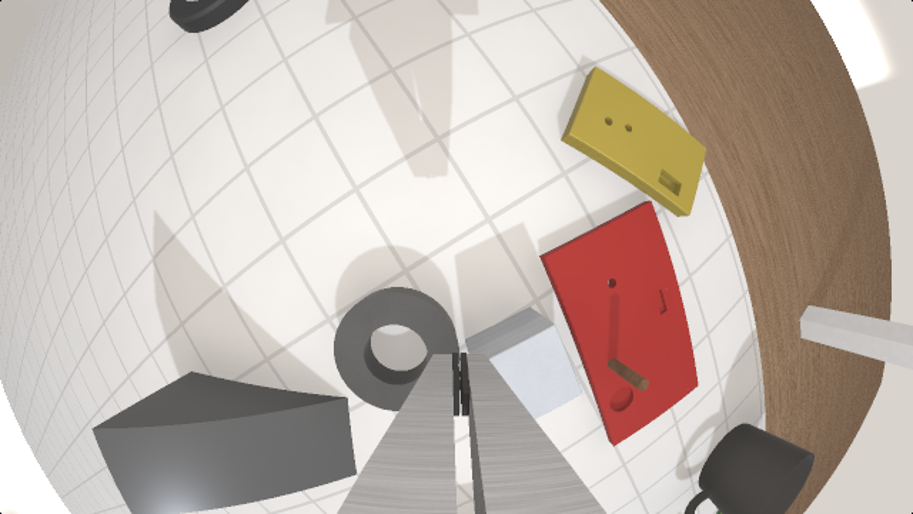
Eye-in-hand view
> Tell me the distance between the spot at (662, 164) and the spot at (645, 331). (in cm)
About 10 cm.
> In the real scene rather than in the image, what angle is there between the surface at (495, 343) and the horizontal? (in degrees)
About 90°.
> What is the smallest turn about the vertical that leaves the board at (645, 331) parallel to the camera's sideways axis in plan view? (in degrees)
About 65°.
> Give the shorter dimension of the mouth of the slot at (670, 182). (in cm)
About 1 cm.
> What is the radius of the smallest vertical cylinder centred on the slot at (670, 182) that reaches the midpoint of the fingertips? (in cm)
About 15 cm.
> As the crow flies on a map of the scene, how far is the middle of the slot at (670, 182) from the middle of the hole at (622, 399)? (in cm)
About 14 cm.
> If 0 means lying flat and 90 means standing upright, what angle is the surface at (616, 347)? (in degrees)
About 0°.
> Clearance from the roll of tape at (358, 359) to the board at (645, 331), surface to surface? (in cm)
About 6 cm.
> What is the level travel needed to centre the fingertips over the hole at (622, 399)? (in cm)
About 12 cm.
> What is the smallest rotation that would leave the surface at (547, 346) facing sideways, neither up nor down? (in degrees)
About 90°.
